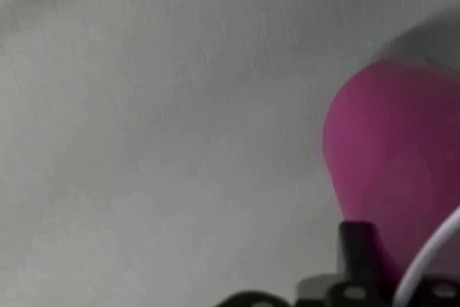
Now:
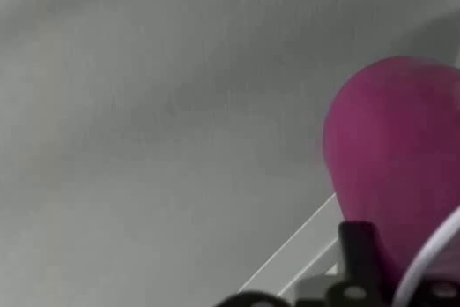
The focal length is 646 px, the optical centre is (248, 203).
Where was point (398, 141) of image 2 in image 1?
moved
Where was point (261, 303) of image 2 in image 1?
on the gripper
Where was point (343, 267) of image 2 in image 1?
on the gripper
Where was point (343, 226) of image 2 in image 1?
on the gripper
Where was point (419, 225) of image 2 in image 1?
on the gripper
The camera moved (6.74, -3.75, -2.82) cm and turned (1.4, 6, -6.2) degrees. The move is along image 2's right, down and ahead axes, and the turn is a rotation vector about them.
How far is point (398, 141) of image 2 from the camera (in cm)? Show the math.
Same point in image 1: it moved, so can't triangulate
Depth: about 17.0 cm
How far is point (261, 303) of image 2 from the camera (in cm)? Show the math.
Same point in image 1: it moves with the camera, so can't triangulate
Depth: about 12.2 cm
